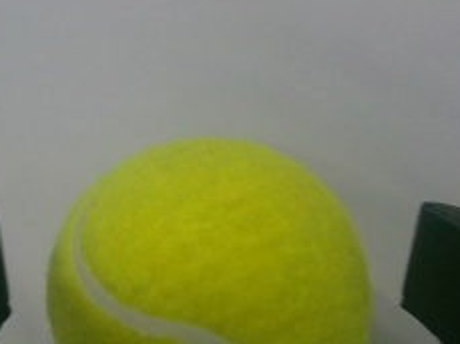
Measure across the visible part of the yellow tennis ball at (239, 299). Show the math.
True size ≈ 5.7 cm
Opposite edges: (49, 299), (368, 299)
Apparent size = 368 − 49 = 319 px
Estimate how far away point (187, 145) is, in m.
0.082
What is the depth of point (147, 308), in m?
0.066
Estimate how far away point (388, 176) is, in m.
0.131
